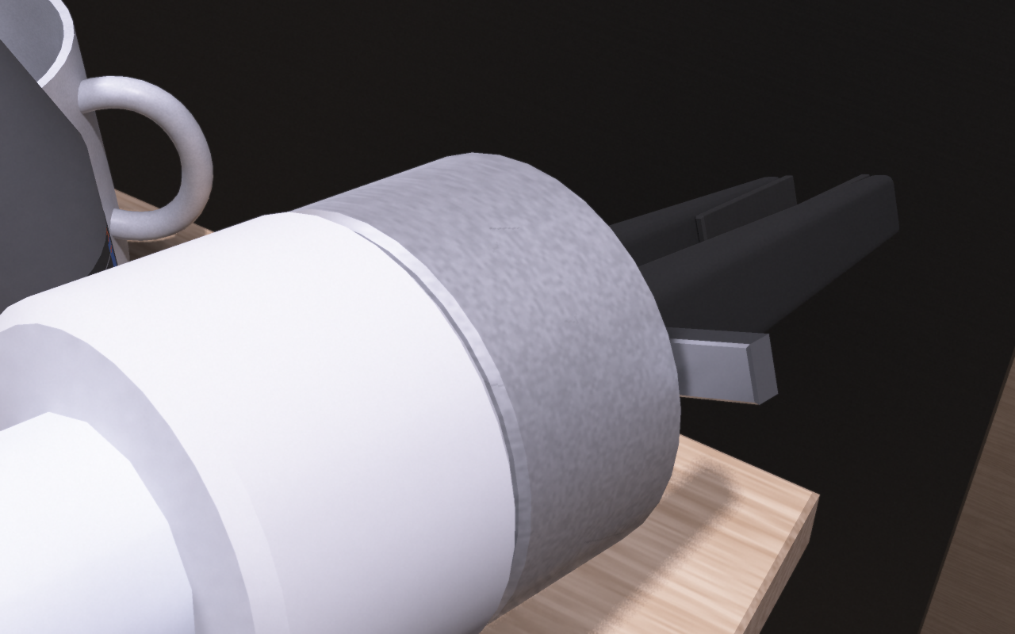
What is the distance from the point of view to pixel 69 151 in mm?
400

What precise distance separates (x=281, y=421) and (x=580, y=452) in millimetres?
53

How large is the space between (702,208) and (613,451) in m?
0.10

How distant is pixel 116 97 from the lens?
0.51 meters

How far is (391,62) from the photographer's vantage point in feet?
3.33

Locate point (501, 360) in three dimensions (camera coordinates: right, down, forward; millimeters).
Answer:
(-1, 6, 235)

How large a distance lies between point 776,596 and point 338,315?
1.049 feet

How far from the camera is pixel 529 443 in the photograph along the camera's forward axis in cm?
23.6

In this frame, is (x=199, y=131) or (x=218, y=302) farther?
(x=199, y=131)

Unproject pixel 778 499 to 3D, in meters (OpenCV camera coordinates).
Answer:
(0.083, 0.056, 0.509)

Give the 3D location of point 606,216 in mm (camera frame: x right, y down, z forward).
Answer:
(60, -61, 1007)

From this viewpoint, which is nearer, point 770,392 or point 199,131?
point 770,392

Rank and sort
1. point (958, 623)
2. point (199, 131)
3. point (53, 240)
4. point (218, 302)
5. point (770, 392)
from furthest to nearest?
1. point (958, 623)
2. point (199, 131)
3. point (53, 240)
4. point (770, 392)
5. point (218, 302)

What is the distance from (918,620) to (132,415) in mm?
981

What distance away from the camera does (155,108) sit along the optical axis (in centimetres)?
51.3

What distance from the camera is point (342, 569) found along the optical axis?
0.21 metres

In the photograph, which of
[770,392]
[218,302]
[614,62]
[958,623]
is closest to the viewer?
[218,302]

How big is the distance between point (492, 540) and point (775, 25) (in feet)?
2.14

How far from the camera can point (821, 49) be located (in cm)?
83.9

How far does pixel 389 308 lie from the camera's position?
0.749 feet

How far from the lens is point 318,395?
0.21m

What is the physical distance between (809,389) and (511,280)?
2.615ft

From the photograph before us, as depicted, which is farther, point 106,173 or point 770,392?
point 106,173
